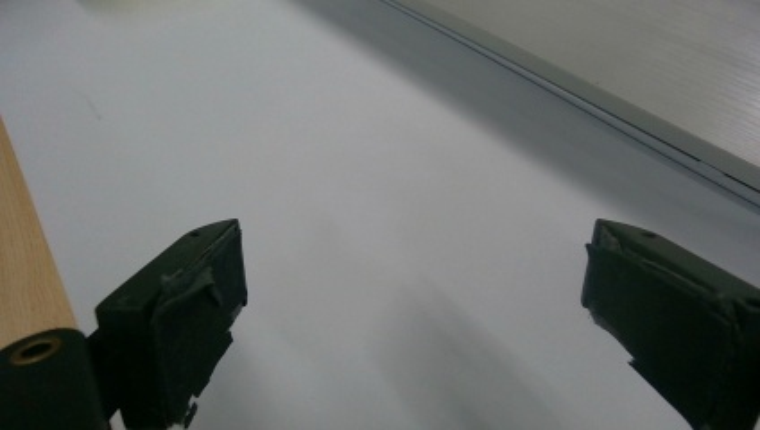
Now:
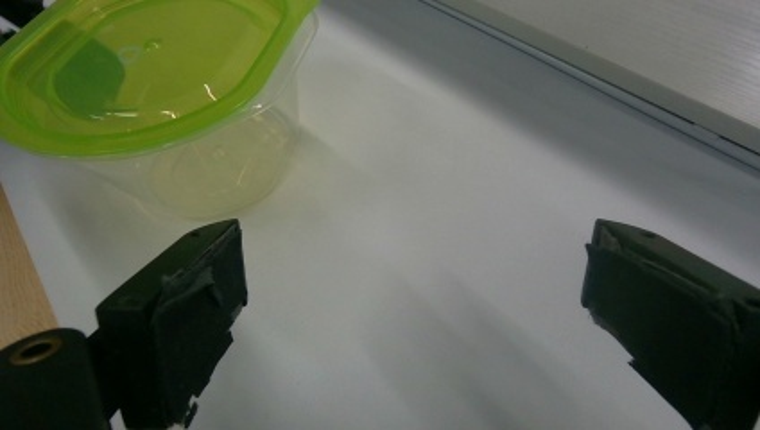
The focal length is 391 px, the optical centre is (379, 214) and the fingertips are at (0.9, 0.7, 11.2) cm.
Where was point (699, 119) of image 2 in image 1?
[706, 157]
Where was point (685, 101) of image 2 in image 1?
[691, 139]
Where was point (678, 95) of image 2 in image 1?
[684, 133]
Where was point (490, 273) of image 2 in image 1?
[487, 281]
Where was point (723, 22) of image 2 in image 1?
[726, 64]
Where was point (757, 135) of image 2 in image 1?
[758, 174]
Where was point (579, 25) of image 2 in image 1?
[590, 61]
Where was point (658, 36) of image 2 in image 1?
[665, 75]
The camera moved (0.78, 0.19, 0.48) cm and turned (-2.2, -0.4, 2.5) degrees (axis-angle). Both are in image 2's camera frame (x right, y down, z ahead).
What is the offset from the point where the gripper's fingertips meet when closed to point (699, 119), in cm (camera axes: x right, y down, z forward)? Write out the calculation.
Match in image 1: (706, 157)
Lens distortion: small, but the parallax is too slight for a reliable depth
Depth ≈ 16.1 cm
Right of the camera ≈ 13.4 cm
Down from the camera ≈ -4.0 cm
From the fingertips = (right, down, depth) - fingertips = (13.4, -4.0, 16.1) - (0.9, 0.7, 11.2) = (12.5, -4.7, 4.9) cm
Between the fingers? no
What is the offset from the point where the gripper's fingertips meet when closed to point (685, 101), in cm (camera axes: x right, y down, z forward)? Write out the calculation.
Match in image 1: (691, 139)
Lens distortion: small
Without the rotation = (691, 139) rotated by (2.2, 0.4, -2.5) degrees = (694, 109)
Shift in x = 694 - 685 = 9 px, too small to triangulate
Depth ≈ 16.2 cm
Right of the camera ≈ 12.8 cm
Down from the camera ≈ -4.8 cm
From the fingertips = (right, down, depth) - fingertips = (12.8, -4.8, 16.2) - (0.9, 0.7, 11.2) = (11.9, -5.5, 5.0) cm
Between the fingers? no
